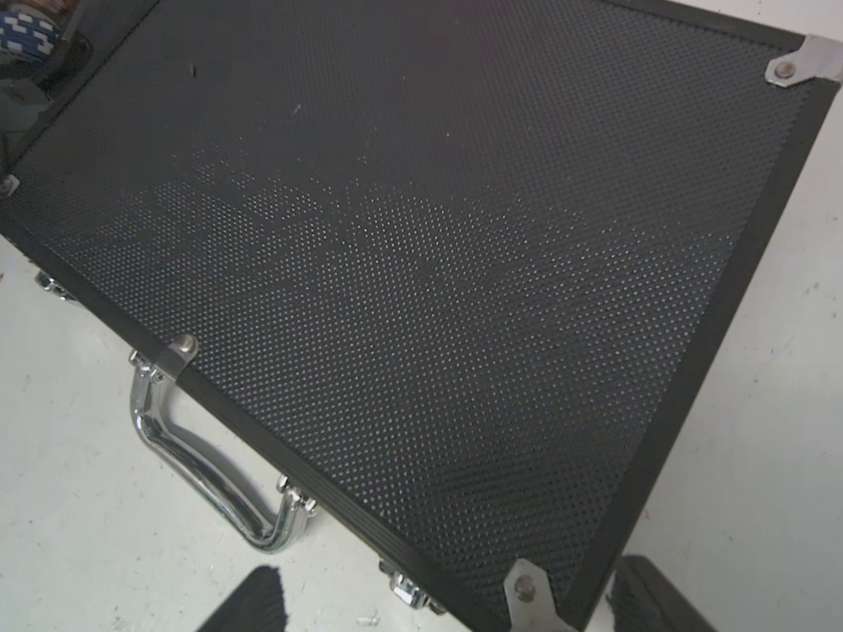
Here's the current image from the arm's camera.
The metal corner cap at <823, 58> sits 20 centimetres from the gripper's fingertips.
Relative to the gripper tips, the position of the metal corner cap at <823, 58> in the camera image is higher.
